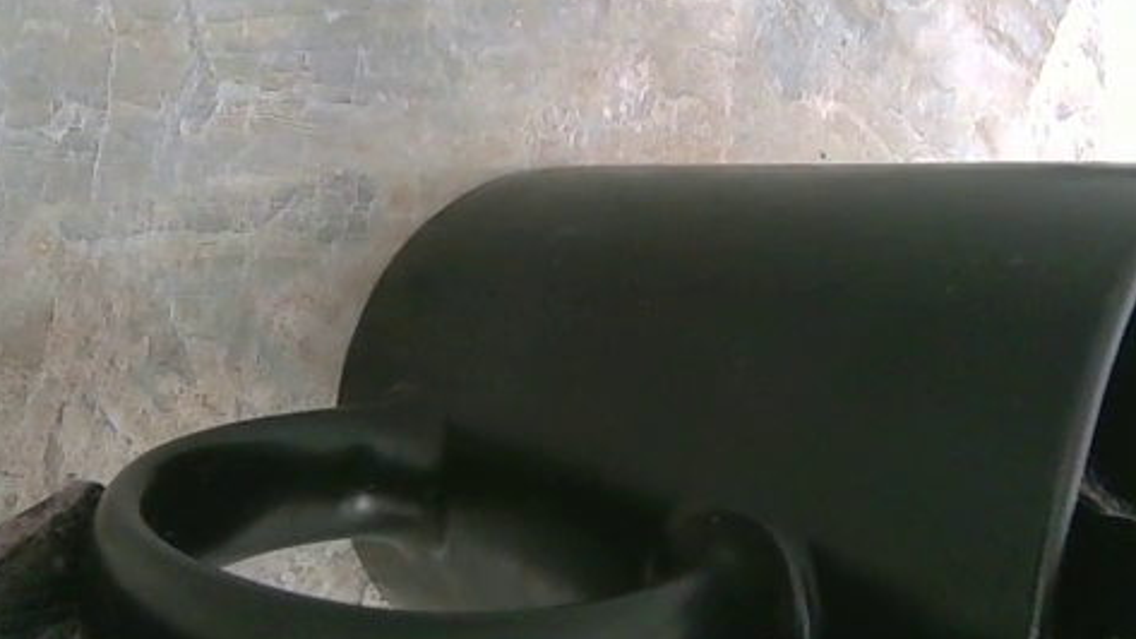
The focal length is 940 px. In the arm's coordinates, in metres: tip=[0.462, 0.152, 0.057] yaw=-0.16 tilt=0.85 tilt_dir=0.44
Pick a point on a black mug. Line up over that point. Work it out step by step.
Black mug: at (805, 347)
Where the gripper would land: (572, 530)
Gap right in the image ≈ 0.008 m
Gap up in the image ≈ 0.021 m
Image right, in the arm's axes = (cos(yaw), sin(yaw)) = (cos(-0.16), sin(-0.16)) = (0.987, -0.159)
Image up, in the arm's axes = (-sin(yaw), cos(yaw)) = (0.159, 0.987)
Move = gap right × image right + gap up × image up = 0.008 × (0.987, -0.159) + 0.021 × (0.159, 0.987) = (0.011, 0.019) m
Target = tip + move = (0.462, 0.152) + (0.011, 0.019) = (0.473, 0.171) m
Distance to move = √(0.011² + 0.019²) = 0.022 m
Lined up already (within 0.02 m)? 0.022 ≥ 0.02, so no
